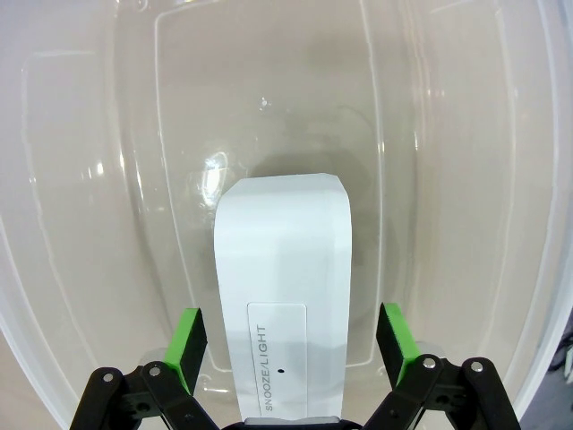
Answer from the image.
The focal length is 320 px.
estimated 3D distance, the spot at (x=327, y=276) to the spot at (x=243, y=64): 0.114 metres
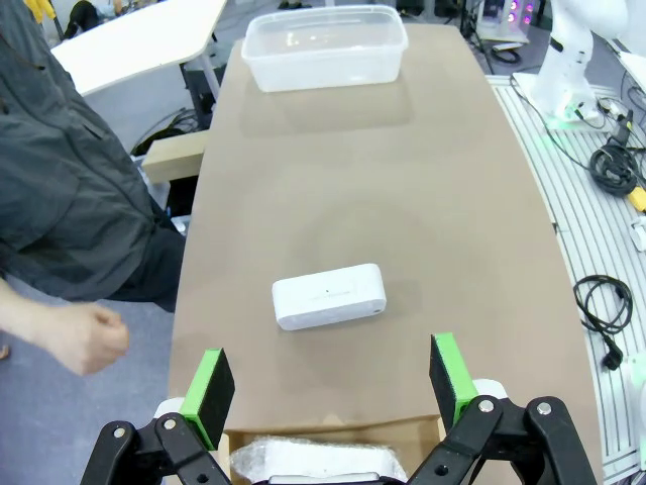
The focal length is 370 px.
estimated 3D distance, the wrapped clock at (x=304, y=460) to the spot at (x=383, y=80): 0.687 metres
